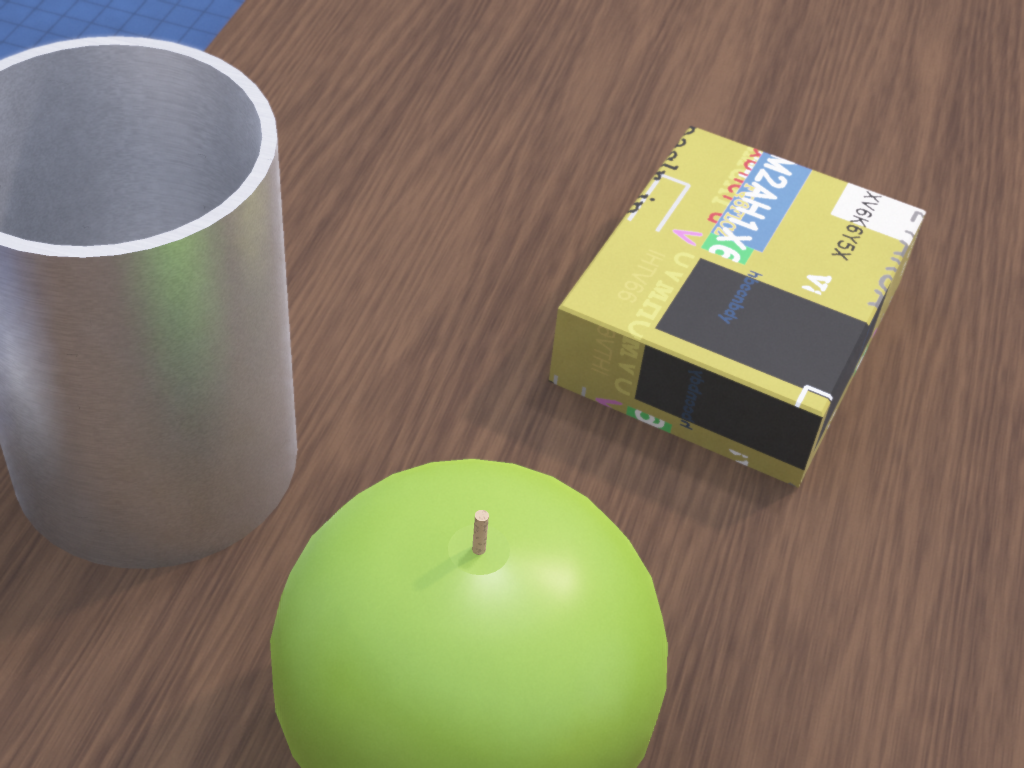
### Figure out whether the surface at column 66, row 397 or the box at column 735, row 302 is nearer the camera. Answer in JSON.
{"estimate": "surface at column 66, row 397"}

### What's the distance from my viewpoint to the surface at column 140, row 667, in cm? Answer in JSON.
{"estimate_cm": 32.6}

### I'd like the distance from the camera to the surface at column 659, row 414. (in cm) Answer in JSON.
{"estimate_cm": 37.9}

